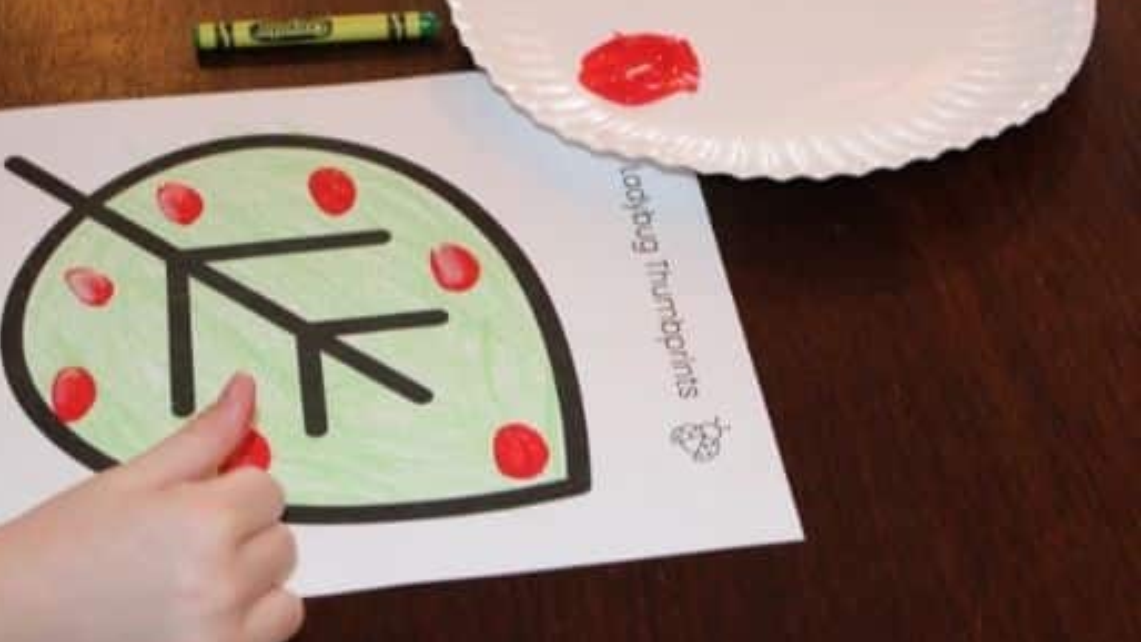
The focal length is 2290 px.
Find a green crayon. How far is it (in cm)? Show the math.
Position in the image: (314, 29)
Edge pixels: (194, 36), (440, 23)
Apparent size = √((440 - 194)² + (36 - 23)²) = 246 px
True size ≈ 8.7 cm
Distance from the camera = focal length × true size / apparent size = 2290 × 8.7 / 246 = 81.0 cm
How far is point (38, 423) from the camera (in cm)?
70.1
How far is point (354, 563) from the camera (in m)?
0.673
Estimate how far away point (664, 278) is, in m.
0.744
